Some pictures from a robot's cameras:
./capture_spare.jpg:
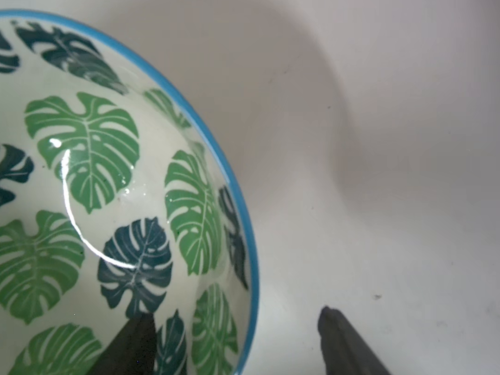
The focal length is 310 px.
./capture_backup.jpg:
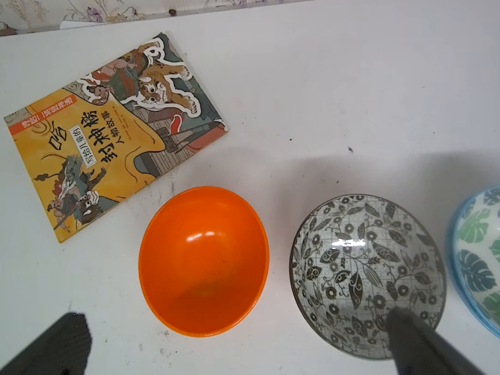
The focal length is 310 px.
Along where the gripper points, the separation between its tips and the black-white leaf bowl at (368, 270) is 0.150 meters.
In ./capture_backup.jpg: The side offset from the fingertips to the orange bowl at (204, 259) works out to 0.033 meters to the left.
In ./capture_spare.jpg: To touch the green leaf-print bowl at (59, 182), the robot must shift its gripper 0.075 meters to the left, 0.017 meters up and 0.049 meters forward.
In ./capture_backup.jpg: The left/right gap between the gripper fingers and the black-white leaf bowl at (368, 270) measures 0.122 meters to the right.
